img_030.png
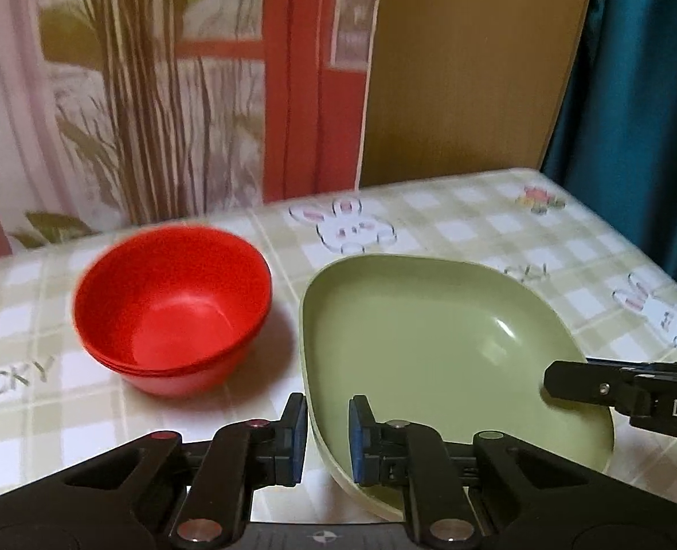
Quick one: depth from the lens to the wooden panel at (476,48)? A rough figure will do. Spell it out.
forty centimetres

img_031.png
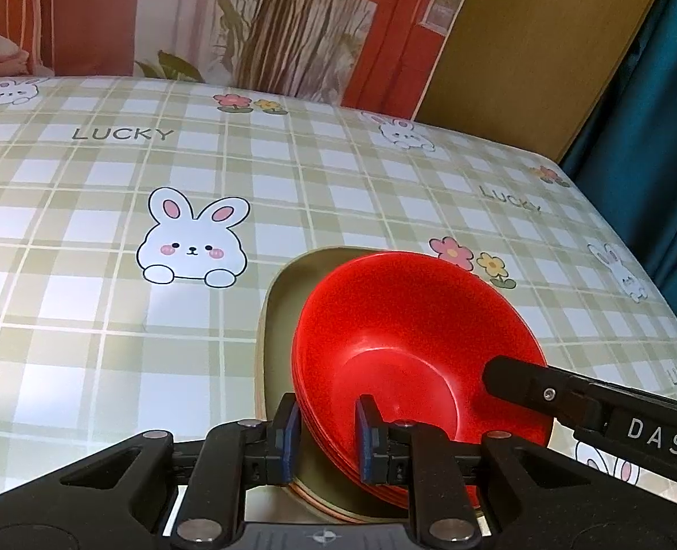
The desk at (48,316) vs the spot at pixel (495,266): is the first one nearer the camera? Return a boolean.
true

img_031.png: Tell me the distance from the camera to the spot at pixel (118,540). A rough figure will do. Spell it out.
five centimetres

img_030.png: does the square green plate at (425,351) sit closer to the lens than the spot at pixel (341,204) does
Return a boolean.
true

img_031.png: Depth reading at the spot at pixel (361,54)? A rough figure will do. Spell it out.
forty-nine centimetres

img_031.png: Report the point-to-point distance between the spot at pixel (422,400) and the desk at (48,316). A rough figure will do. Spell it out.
nineteen centimetres

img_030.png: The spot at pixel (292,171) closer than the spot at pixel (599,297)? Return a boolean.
false

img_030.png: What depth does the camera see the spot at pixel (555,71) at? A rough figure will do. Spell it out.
forty-six centimetres

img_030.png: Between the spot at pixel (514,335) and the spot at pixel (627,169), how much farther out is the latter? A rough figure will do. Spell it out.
twenty-four centimetres

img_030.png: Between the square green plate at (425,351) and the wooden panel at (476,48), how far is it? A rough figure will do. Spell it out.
thirty-six centimetres

